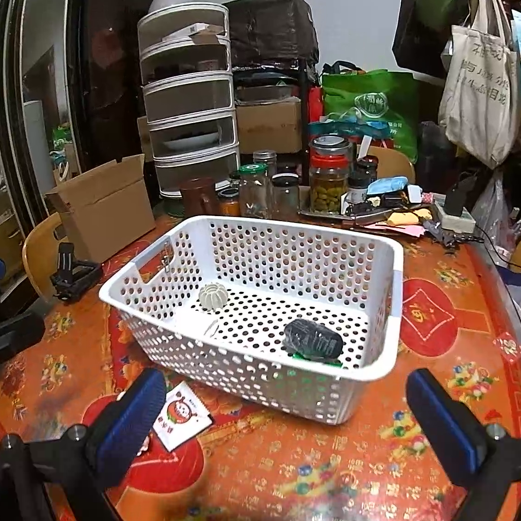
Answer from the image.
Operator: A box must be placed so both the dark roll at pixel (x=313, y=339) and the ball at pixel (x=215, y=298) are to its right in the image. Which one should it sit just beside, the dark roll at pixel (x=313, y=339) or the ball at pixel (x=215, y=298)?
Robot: the ball
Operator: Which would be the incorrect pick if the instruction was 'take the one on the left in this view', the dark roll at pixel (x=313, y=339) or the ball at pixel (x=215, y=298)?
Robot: the dark roll
